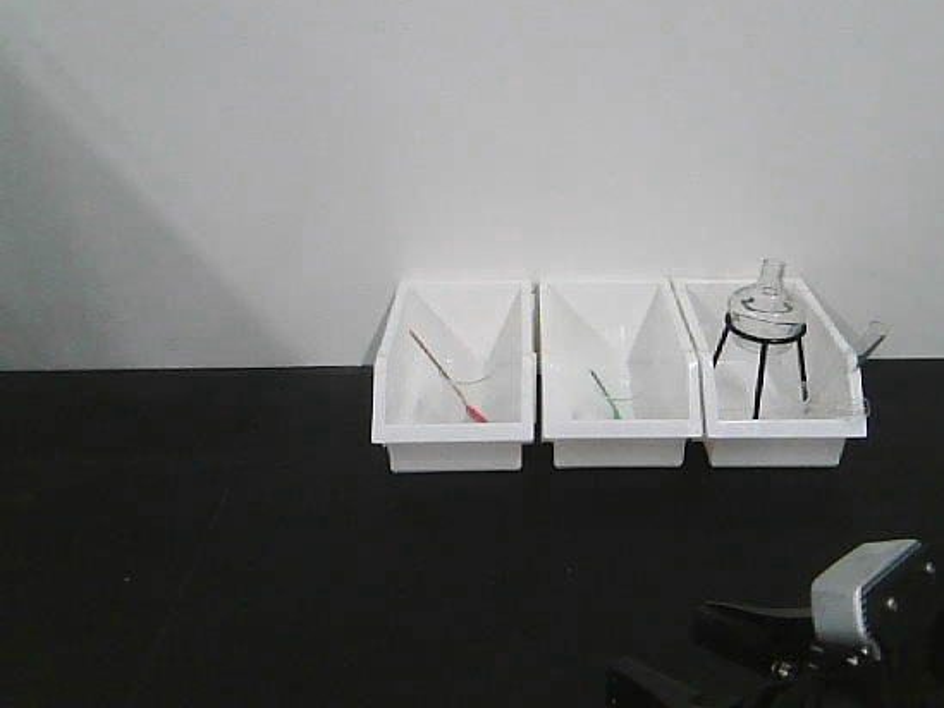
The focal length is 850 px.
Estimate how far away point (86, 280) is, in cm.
97.5
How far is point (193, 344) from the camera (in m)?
1.02
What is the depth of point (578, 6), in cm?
87.0
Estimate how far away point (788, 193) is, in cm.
95.9
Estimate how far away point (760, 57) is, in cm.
89.7
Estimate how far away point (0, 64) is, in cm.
87.2
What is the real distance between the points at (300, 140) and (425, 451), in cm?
36.6
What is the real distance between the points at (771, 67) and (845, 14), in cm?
9.1
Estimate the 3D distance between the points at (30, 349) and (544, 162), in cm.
65.1
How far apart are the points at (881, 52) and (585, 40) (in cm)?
31.8
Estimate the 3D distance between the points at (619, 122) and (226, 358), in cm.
55.1
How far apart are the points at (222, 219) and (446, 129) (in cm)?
27.7
